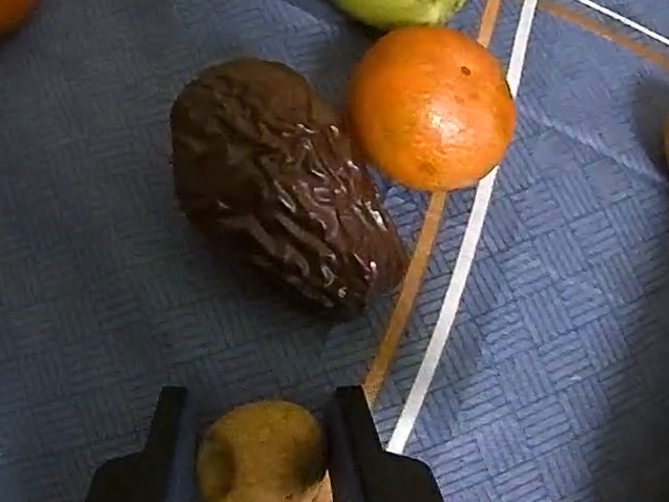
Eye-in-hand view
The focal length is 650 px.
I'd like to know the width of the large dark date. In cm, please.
3.3 centimeters
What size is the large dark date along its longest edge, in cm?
5.3 centimeters
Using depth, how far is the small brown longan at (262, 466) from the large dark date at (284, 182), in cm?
5.1 centimeters
